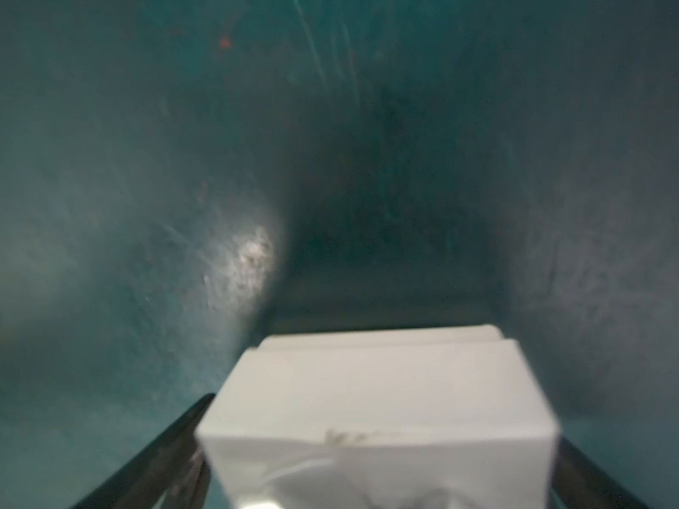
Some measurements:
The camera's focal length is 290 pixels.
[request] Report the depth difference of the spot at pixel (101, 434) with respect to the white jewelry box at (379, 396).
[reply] 68 millimetres.
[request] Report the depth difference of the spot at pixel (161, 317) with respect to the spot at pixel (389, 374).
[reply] 29 millimetres.
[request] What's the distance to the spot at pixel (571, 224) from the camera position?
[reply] 67 millimetres.
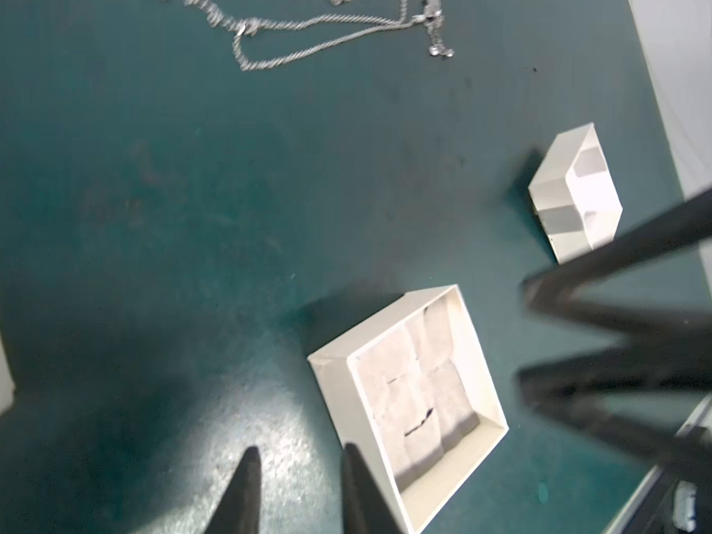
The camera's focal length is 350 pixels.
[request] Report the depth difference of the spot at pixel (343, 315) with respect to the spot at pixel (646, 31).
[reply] -373 millimetres.
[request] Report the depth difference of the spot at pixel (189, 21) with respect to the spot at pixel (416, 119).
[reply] -81 millimetres.
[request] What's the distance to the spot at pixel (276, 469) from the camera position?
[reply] 139 millimetres.
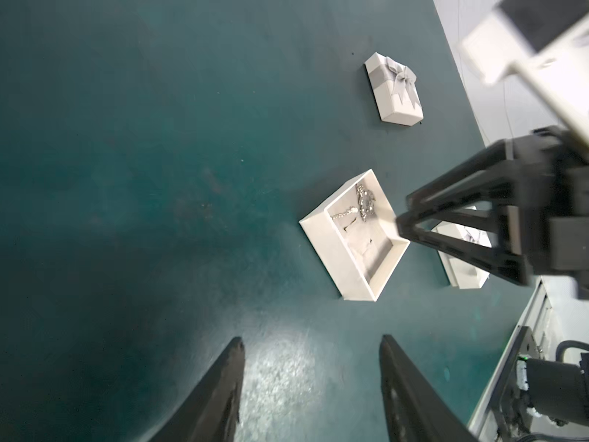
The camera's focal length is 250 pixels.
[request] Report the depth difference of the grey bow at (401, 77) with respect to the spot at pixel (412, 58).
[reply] -96 millimetres.
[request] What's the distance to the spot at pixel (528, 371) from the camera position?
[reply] 324 millimetres.
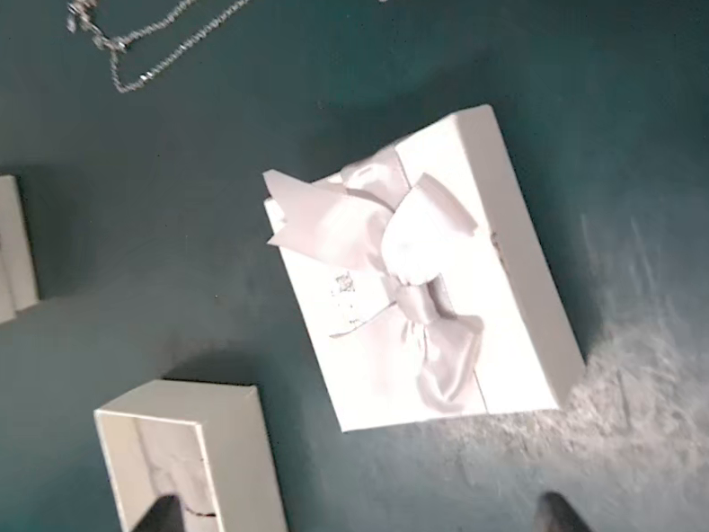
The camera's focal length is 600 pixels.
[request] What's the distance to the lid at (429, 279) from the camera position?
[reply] 167 millimetres.
